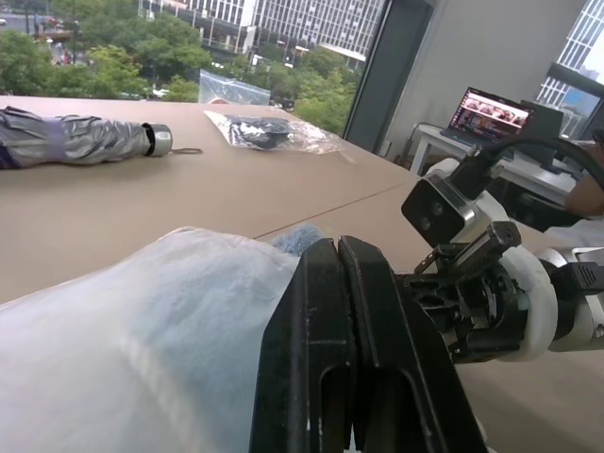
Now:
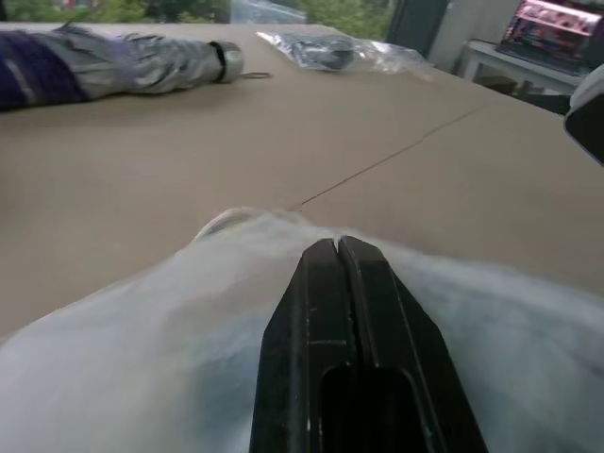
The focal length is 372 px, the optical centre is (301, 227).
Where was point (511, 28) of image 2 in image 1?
[456, 116]
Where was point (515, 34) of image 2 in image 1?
[459, 121]
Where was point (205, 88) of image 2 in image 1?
[135, 160]
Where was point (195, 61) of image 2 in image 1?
[124, 140]
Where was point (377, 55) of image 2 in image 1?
[305, 138]
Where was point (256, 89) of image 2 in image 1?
[183, 163]
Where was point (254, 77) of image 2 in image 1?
[184, 152]
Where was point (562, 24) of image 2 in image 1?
[498, 116]
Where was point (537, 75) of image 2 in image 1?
hidden
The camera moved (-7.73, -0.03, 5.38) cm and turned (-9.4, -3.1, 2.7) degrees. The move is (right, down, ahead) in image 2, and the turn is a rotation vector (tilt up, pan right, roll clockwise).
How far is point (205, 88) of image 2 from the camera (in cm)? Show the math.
Same point in image 1: (135, 160)
Lens distortion: small
With the camera's turn undone = (135, 160) rotated by (9.4, 3.1, -2.7) degrees = (148, 105)
Parallax in x = 148 - 205 = -57 px
Pixels from centre = 148 - 301 = -153 px
Depth = (focal length * move right - pixels from centre * move ahead) / parallax = (372 * (-7.73) - (-153) * 5.38) / (-57) = (-2875.56 - (-823.14)) / (-57) = -2052.42 / (-57) = 36.0 cm
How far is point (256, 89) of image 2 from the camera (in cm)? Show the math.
Same point in image 1: (183, 163)
Lens distortion: small
With the camera's turn undone = (183, 163) rotated by (9.4, 3.1, -2.7) degrees = (196, 105)
Parallax in x = 196 - 256 = -60 px
Pixels from centre = 196 - 301 = -105 px
Depth = (focal length * move right - pixels from centre * move ahead) / parallax = (372 * (-7.73) - (-105) * 5.38) / (-60) = (-2875.56 - (-564.9)) / (-60) = -2310.66 / (-60) = 38.5 cm
